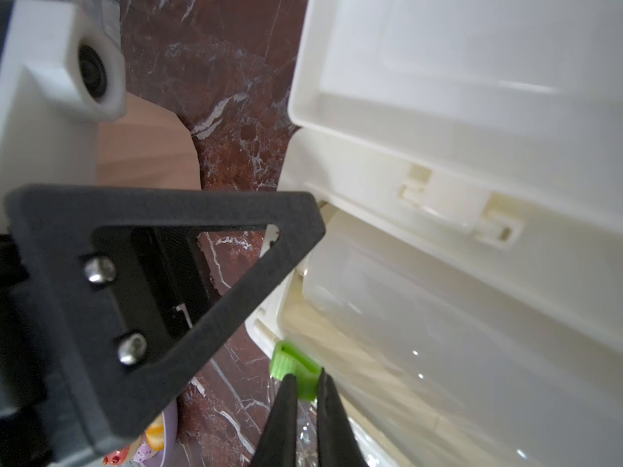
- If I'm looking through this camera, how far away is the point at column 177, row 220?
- 0.075 metres
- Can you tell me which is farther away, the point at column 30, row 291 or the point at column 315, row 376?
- the point at column 315, row 376
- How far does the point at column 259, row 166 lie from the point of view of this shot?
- 0.219 metres
